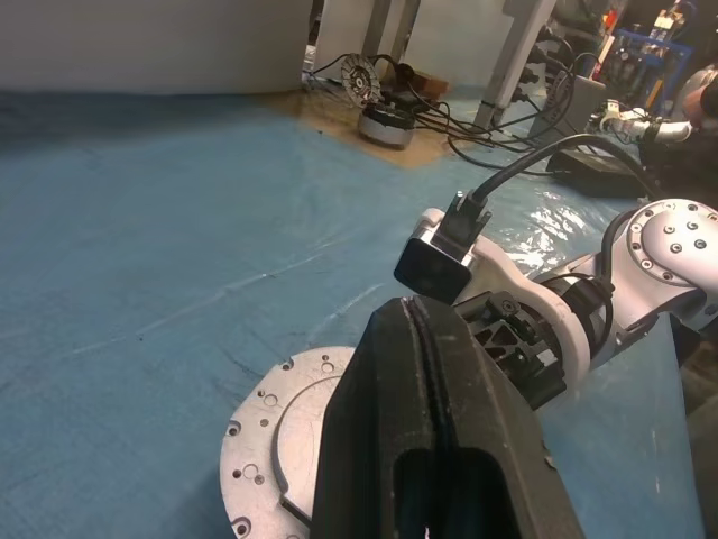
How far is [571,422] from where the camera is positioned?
0.896 feet

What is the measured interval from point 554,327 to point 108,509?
0.660ft

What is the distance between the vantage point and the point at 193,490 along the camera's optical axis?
0.612ft

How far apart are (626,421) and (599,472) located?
5.7cm

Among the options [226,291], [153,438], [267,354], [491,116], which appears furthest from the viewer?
[491,116]

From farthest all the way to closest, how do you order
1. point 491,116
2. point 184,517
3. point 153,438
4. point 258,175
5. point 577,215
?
point 491,116 > point 577,215 > point 258,175 > point 153,438 > point 184,517

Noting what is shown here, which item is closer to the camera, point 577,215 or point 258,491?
point 258,491

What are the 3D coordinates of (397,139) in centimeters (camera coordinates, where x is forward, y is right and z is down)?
(68.4, 5.7, -20.3)

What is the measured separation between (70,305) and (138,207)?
13.2 cm

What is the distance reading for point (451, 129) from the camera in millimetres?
888

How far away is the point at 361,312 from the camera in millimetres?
321

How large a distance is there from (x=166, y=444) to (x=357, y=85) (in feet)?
2.171

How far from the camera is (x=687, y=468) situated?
0.260 m

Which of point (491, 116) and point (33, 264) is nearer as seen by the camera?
point (33, 264)

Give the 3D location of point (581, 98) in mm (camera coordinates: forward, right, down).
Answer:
(881, 442, -346)

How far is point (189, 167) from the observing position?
449mm

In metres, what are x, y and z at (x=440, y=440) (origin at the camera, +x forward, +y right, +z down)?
(0.061, 0.011, 0.023)

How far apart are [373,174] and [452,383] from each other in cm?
52.0

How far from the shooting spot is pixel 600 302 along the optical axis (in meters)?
0.215

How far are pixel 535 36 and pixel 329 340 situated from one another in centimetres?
84.0

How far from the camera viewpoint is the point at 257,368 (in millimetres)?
252

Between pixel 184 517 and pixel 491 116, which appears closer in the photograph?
pixel 184 517

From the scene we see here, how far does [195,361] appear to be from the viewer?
24.5 cm
